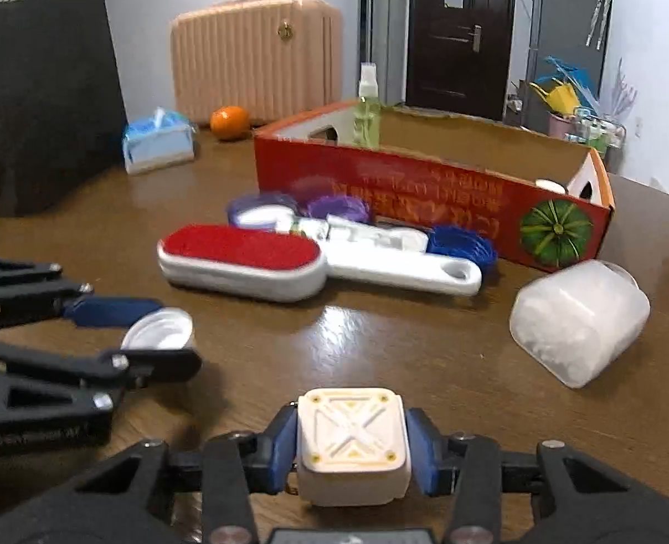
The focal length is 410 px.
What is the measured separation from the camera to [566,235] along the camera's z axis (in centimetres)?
26.7

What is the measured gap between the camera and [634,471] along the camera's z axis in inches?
5.82

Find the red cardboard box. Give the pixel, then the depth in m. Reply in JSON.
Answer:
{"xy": [430, 197], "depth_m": 0.310}

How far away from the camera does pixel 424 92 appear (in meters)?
4.288

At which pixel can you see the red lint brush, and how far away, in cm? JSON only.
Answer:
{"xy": [241, 262], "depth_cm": 26.0}

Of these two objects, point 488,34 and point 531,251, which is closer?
point 531,251

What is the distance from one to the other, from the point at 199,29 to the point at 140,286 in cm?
53.6

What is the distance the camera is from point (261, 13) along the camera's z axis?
21.59 inches

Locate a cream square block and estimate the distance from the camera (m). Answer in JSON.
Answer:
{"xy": [353, 446], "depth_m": 0.119}

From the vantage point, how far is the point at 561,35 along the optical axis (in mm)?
2149

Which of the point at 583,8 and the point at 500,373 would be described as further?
the point at 583,8

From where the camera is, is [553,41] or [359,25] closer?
[553,41]

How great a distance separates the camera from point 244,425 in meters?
0.185

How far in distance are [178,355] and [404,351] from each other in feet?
0.406

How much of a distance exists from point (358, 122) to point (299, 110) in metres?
0.199

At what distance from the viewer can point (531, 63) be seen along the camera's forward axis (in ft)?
7.784

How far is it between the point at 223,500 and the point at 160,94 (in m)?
3.798

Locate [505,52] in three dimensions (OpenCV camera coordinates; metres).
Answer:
(1.766, -2.392, 3.678)

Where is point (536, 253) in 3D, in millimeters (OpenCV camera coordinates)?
(153, -17, 288)

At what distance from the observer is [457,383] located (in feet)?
0.675
